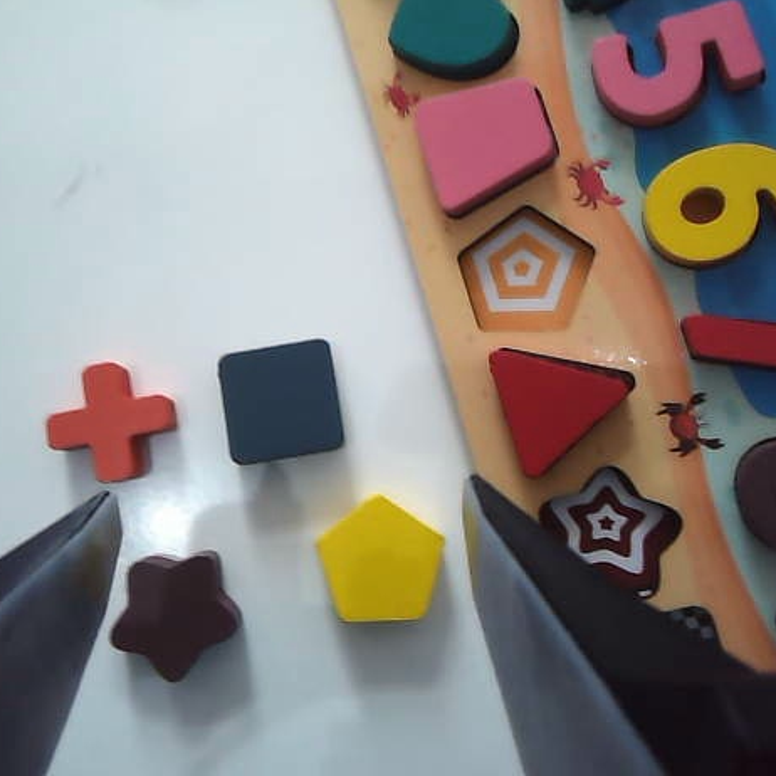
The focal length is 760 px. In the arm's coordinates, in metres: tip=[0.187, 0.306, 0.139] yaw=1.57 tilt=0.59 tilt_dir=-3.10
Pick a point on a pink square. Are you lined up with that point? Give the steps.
Pink square: at (486, 136)
Where the gripper would land: (299, 502)
Gap right in the image ≈ 0.045 m
Gap up in the image ≈ 0.103 m
Image right, in the arm's axes = (cos(yaw), sin(yaw)) = (cos(1.57), sin(1.57)) = (0.001, 1.000)
Image up, in the arm's axes = (-sin(yaw), cos(yaw)) = (-1.000, 0.001)
Move = gap right · image right + gap up · image up = 0.045 · (0.001, 1.000) + 0.103 · (-1.000, 0.001) = (-0.103, 0.045) m
Target = tip + move = (0.187, 0.306) + (-0.103, 0.045) = (0.084, 0.351) m
Distance to move = √((-0.103)² + 0.045²) = 0.112 m
Lined up (within 0.02 m)? 0.112 ≥ 0.02, so no
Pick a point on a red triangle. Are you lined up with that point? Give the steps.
Red triangle: at (553, 398)
Where the gripper would land: (299, 502)
Gap right in the image ≈ 0.066 m
Gap up in the image ≈ 0.032 m
Image right, in the arm's axes = (cos(yaw), sin(yaw)) = (cos(1.57), sin(1.57)) = (0.001, 1.000)
Image up, in the arm's axes = (-sin(yaw), cos(yaw)) = (-1.000, 0.001)
Move = gap right · image right + gap up · image up = 0.066 · (0.001, 1.000) + 0.032 · (-1.000, 0.001) = (-0.032, 0.066) m
Target = tip + move = (0.187, 0.306) + (-0.032, 0.066) = (0.155, 0.372) m
Distance to move = √((-0.032)² + 0.066²) = 0.073 m
Lined up (within 0.02 m)? 0.073 ≥ 0.02, so no
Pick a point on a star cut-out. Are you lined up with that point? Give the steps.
Star cut-out: at (180, 612)
Where the gripper would land: (299, 502)
Gap right in the image ≈ -0.029 m
Gap up in the image ≈ -0.031 m
Image right, in the arm's axes = (cos(yaw), sin(yaw)) = (cos(1.57), sin(1.57)) = (0.001, 1.000)
Image up, in the arm's axes = (-sin(yaw), cos(yaw)) = (-1.000, 0.001)
Move = gap right · image right + gap up · image up = -0.029 · (0.001, 1.000) + (-0.031) · (-1.000, 0.001) = (0.031, -0.029) m
Target = tip + move = (0.187, 0.306) + (0.031, -0.029) = (0.218, 0.277) m
Distance to move = √(0.031² + (-0.029)²) = 0.042 m
Lined up (within 0.02 m)? 0.042 ≥ 0.02, so no
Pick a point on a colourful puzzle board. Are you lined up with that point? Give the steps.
Colourful puzzle board: at (632, 298)
Where the gripper would land: (299, 502)
Gap right in the image ≈ 0.086 m
Gap up in the image ≈ 0.060 m
Image right, in the arm's axes = (cos(yaw), sin(yaw)) = (cos(1.57), sin(1.57)) = (0.001, 1.000)
Image up, in the arm's axes = (-sin(yaw), cos(yaw)) = (-1.000, 0.001)
Move = gap right · image right + gap up · image up = 0.086 · (0.001, 1.000) + 0.060 · (-1.000, 0.001) = (-0.060, 0.086) m
Target = tip + move = (0.187, 0.306) + (-0.060, 0.086) = (0.127, 0.392) m
Distance to move = √((-0.060)² + 0.086²) = 0.105 m
Lined up (within 0.02 m)? 0.105 ≥ 0.02, so no
